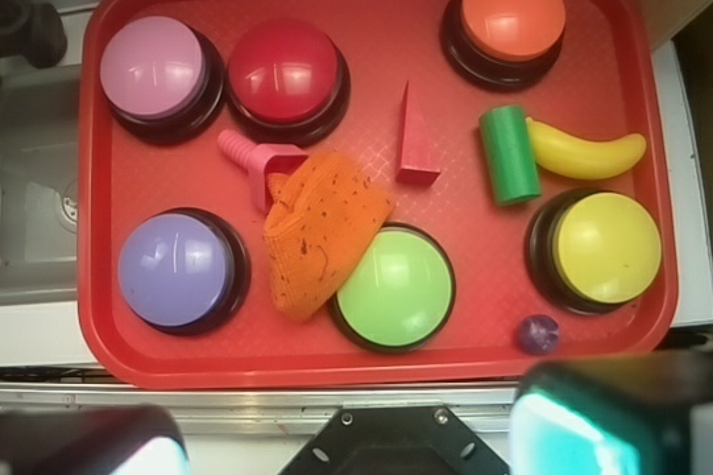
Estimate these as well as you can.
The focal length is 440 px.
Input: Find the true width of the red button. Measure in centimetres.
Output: roughly 7.4cm
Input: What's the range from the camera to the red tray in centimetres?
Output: roughly 28.9cm
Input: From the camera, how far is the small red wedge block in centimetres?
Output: roughly 27.3cm
